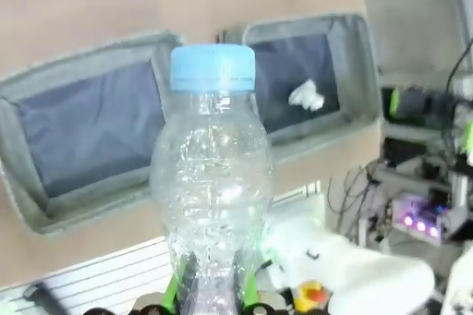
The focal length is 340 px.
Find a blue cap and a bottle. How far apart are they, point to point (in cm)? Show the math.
Blue cap: at (202, 67), depth ≈ 9.7 cm
Bottle: at (211, 166), depth ≈ 9.8 cm
Offset across the image ≈ 3.0 cm
Depth offset = 9.8 − 9.7 = 0.1 cm
Distance = √(offset across the image² + depth offset²) = √(3.0² + 0.1²) = 3.0 cm
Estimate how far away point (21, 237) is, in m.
0.491
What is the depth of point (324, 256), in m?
0.661
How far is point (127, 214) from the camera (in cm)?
54.6
